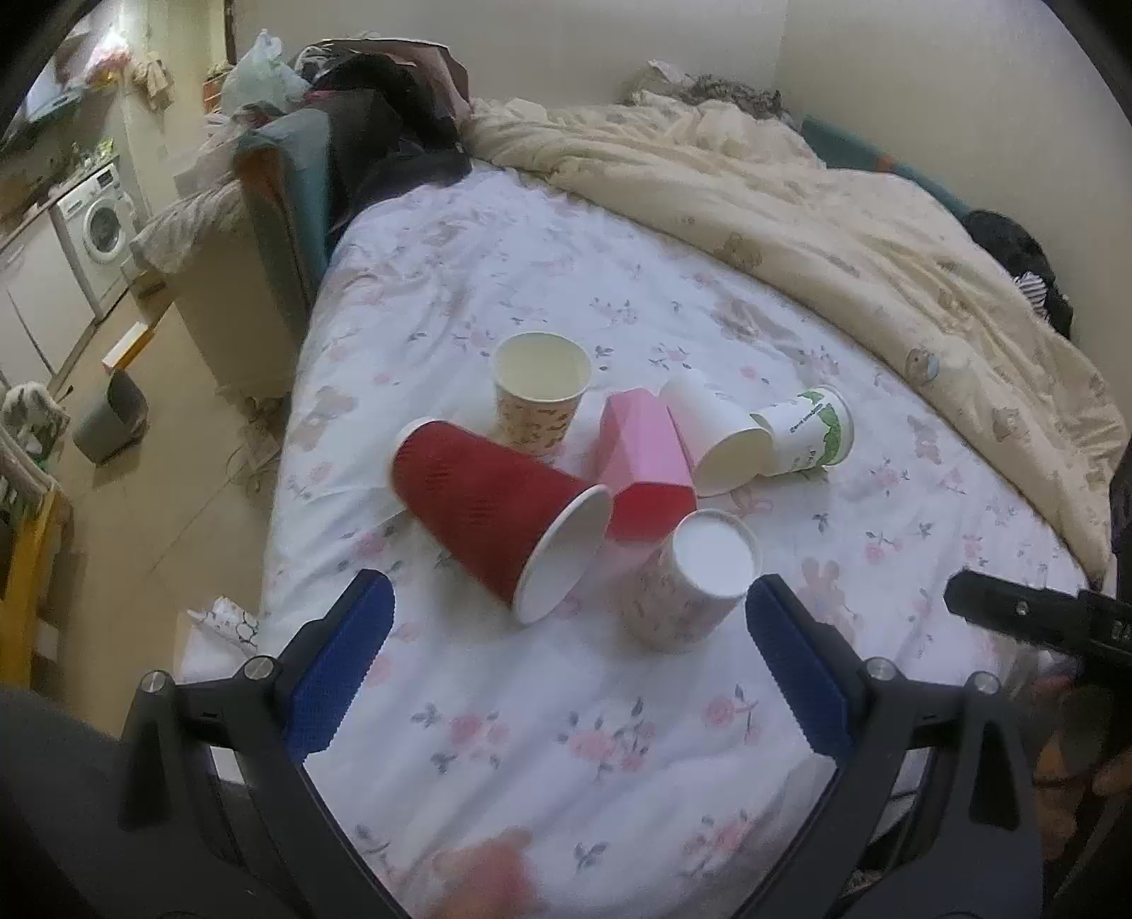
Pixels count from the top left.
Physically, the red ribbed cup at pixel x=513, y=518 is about 13.4 centimeters in length.
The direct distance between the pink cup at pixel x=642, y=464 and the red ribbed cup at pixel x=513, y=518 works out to 9.0 centimeters.
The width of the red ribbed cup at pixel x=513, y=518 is 6.8 centimeters.
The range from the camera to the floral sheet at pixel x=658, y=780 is 18.5 centimeters.
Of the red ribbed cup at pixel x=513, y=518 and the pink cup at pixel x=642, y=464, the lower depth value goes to the red ribbed cup.
